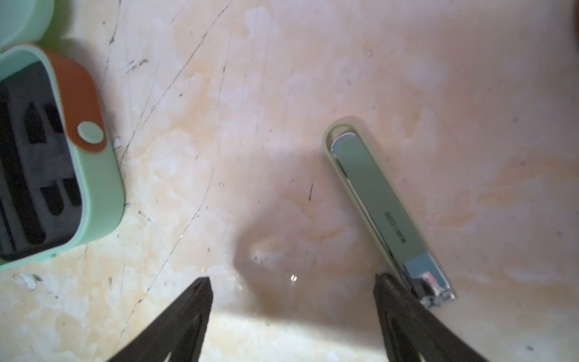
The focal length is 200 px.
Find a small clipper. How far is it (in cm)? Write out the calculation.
Position in the image: (397, 235)
Edges: (367, 226), (402, 206)
Span in the image = sqrt((402 - 367)**2 + (226 - 206)**2) = 40 px
Actual span ~ 1.8 cm
Distance from the camera = focal length * actual span / span in the image = 200 * 1.8 / 40 = 9.0 cm
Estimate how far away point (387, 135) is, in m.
0.10
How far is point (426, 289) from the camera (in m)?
0.09
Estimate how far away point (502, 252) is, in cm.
9.0
